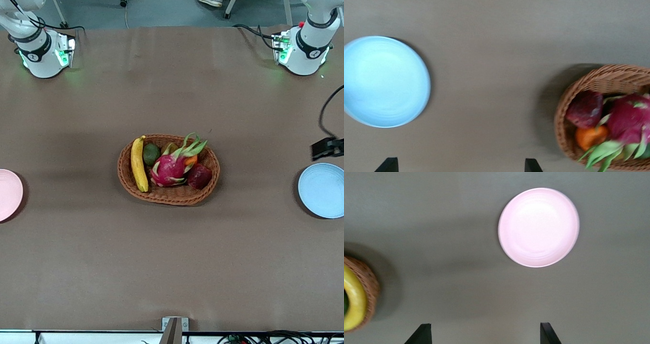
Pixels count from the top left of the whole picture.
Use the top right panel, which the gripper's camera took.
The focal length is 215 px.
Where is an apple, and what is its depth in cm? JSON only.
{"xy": [584, 110], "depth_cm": 44.3}
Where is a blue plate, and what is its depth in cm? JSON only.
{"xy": [379, 82], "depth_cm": 46.5}
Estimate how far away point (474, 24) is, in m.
0.46
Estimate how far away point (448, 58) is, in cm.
46.9
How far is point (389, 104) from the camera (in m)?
0.48
